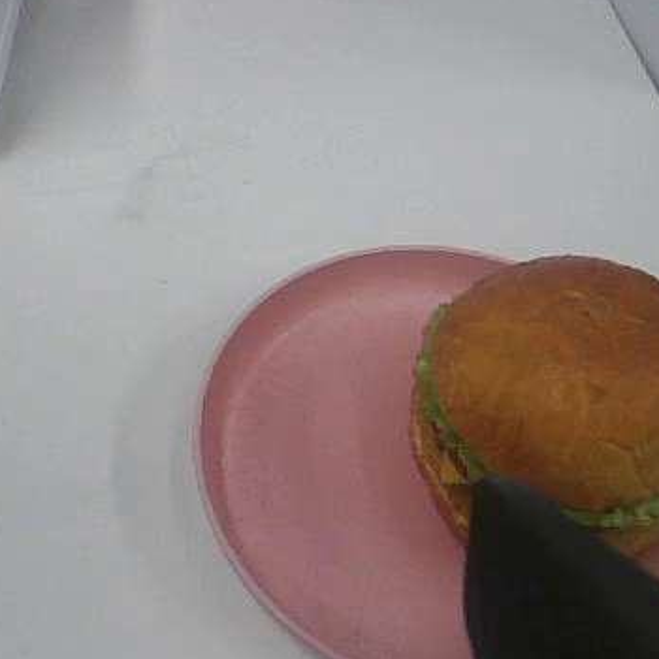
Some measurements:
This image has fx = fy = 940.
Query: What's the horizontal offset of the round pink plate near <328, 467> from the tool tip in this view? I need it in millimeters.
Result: 60 to the right
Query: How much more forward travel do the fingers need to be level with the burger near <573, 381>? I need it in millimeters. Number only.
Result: 172
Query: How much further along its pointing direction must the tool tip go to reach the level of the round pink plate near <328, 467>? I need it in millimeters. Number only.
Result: 242
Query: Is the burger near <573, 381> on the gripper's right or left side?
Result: right
